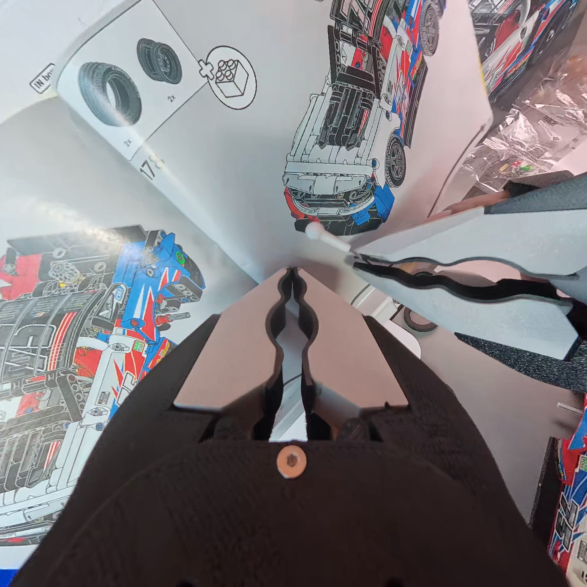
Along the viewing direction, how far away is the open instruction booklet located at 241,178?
4.7 inches
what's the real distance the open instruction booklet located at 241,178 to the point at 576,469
13.3 inches
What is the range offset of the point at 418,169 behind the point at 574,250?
3.0 inches
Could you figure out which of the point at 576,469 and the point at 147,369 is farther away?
the point at 576,469
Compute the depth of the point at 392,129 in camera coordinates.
5.9 inches
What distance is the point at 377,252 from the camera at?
5.4 inches
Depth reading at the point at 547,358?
4.3 inches
